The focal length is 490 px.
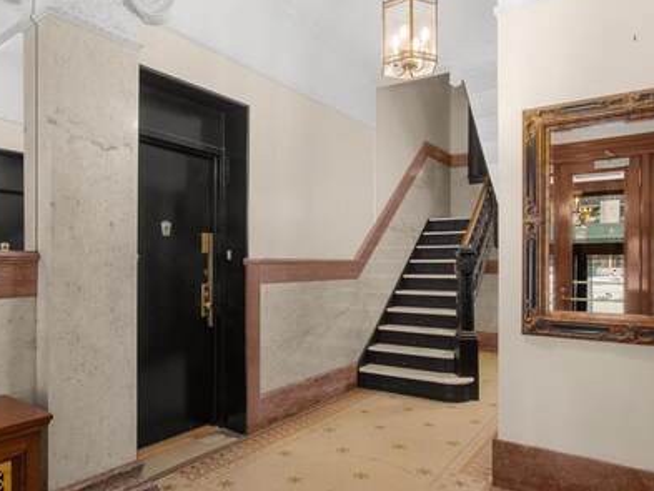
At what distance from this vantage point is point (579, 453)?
2.71 metres

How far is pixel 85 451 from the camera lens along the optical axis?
230 centimetres

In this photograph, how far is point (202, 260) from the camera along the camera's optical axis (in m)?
3.75

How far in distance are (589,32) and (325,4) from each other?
7.34 ft

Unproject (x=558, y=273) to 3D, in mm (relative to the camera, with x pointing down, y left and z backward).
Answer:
(166, -1300, -2836)

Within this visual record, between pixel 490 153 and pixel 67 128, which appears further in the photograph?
pixel 490 153

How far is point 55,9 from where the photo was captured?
2.25 metres

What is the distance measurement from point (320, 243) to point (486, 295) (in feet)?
12.4

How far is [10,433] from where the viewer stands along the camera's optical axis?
1755mm

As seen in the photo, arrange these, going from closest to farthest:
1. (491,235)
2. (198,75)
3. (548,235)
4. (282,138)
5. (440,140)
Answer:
(548,235), (198,75), (282,138), (491,235), (440,140)

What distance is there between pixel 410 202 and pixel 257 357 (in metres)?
3.75

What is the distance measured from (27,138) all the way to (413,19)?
2.12 meters

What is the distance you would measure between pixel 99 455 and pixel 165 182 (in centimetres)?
188

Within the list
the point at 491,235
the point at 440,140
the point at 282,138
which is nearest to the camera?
the point at 282,138

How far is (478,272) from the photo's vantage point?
5.62 meters

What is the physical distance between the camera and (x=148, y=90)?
3.27 m

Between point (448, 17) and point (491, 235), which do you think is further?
point (491, 235)

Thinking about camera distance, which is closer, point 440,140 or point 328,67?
point 328,67

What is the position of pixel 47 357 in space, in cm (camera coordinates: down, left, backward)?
(52, 131, -218)

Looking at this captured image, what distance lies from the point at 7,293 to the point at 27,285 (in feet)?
0.30

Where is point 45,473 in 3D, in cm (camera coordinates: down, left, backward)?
(107, 132, -215)

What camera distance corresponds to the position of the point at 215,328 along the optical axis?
3808mm

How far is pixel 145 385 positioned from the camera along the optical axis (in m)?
3.30
